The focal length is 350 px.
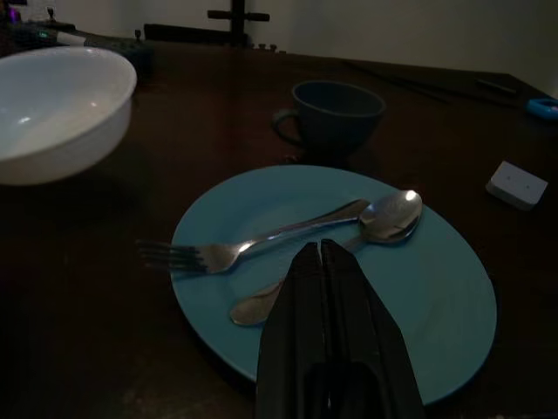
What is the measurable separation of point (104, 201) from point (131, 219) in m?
0.034

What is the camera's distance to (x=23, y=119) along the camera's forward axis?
0.297m

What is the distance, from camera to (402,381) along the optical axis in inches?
2.54

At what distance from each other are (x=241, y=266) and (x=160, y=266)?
0.052 meters

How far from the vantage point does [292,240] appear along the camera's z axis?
0.268 meters

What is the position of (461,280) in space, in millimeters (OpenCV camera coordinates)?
(123, 50, 241)

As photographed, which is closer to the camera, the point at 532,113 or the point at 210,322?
the point at 210,322

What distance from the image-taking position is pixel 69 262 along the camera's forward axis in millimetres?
232

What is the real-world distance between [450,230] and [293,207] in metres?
0.123

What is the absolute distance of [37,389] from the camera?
16.8cm

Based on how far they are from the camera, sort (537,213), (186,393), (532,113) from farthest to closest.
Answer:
(532,113)
(537,213)
(186,393)

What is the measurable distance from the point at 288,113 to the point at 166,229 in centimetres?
15.7

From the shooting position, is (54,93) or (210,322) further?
(54,93)

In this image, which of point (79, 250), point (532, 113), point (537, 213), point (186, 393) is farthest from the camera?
point (532, 113)

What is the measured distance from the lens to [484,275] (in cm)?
24.3

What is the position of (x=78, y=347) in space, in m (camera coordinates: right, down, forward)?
(-0.103, 0.073, 0.186)

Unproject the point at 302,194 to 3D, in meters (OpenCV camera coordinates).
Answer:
(0.021, -0.010, 0.312)

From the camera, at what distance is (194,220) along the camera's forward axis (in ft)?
0.835

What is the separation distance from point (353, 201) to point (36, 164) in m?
0.229

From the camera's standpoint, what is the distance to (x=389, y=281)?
244 mm

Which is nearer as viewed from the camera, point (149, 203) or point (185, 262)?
point (185, 262)

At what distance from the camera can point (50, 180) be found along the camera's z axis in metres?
0.235

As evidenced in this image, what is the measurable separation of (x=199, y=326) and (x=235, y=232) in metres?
0.089
